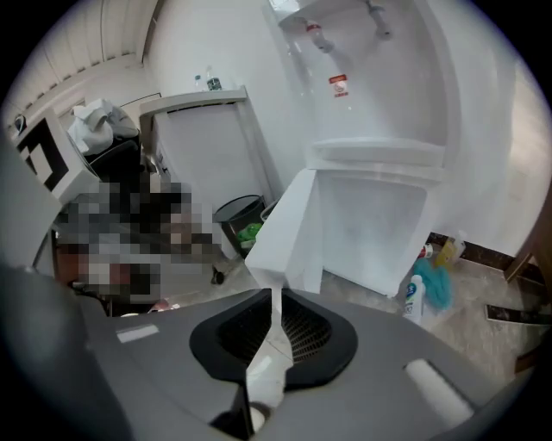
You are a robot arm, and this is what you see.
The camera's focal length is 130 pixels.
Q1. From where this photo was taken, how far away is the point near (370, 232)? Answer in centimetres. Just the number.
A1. 28.5

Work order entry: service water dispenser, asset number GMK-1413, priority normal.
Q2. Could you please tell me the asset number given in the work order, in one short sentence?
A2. The asset number is GMK-1413.

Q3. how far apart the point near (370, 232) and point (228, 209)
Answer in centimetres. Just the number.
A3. 61.7

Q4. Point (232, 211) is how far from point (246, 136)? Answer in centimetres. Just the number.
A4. 41.5

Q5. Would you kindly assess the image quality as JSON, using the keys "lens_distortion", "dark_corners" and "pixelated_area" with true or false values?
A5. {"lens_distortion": true, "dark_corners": true, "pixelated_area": true}

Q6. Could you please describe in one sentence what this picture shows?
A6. A wide-angle view from a gripper-mounted camera shows a cluttered indoor space with a white water dispenser, a pale cabinet, a bin and some bottles on the floor, with part of the left side pixelated.

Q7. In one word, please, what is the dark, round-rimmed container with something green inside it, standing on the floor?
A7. Bin

